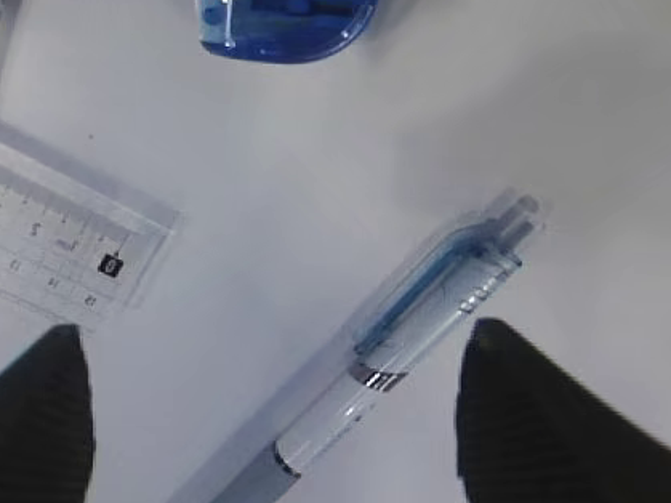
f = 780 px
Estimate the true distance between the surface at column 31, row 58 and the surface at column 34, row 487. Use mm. 124 millimetres
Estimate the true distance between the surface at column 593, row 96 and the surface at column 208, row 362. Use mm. 125 millimetres
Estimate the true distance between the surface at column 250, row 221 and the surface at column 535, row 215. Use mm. 76 millimetres
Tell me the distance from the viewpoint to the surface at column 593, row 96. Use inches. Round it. 8 inches
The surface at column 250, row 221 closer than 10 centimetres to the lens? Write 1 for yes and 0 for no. 0
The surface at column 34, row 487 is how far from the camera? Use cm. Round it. 9 centimetres
